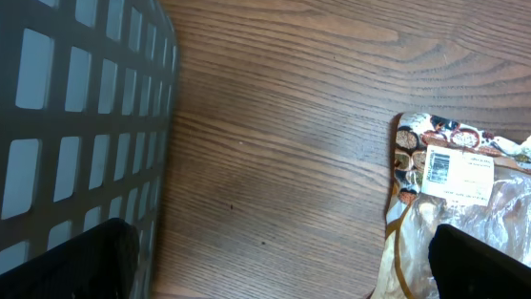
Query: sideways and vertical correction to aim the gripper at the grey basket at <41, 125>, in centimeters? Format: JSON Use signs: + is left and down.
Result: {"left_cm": 8.9, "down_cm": -2.2}
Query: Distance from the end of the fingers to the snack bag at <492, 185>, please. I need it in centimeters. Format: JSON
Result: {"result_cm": 22.3}
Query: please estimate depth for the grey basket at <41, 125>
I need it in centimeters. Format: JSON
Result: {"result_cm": 11.5}
